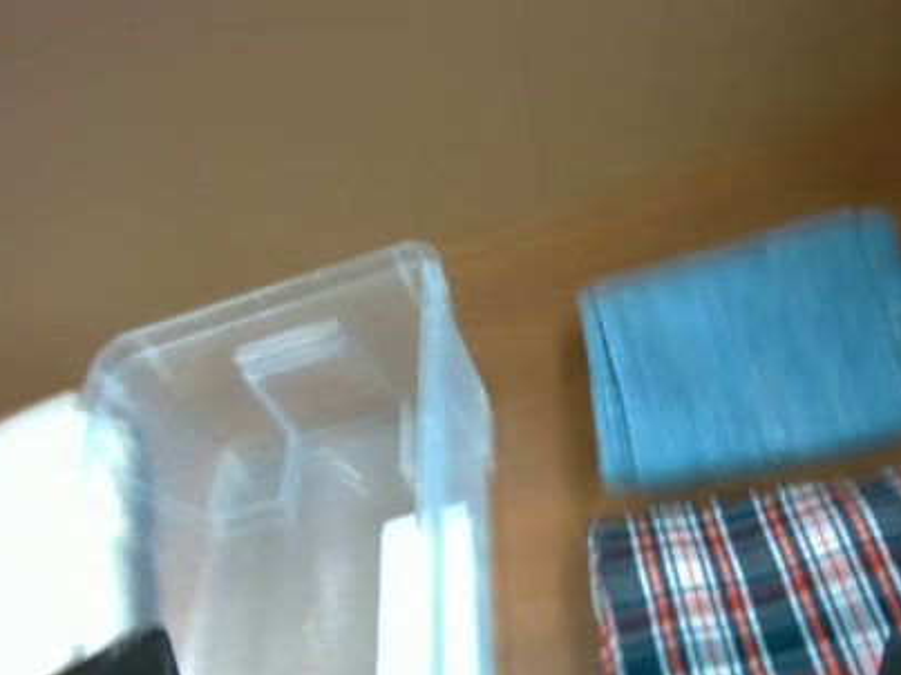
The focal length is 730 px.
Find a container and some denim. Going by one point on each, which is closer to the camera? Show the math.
Container: at (291, 434), depth ~ 59.5 cm
Denim: at (779, 349), depth ~ 47.8 cm
Comparison: 47.8 < 59.5
Closer to the camera: denim
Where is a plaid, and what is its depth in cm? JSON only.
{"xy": [759, 584], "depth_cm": 38.9}
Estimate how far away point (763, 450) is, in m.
0.443
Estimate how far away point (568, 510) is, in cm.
49.5
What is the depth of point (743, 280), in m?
0.518
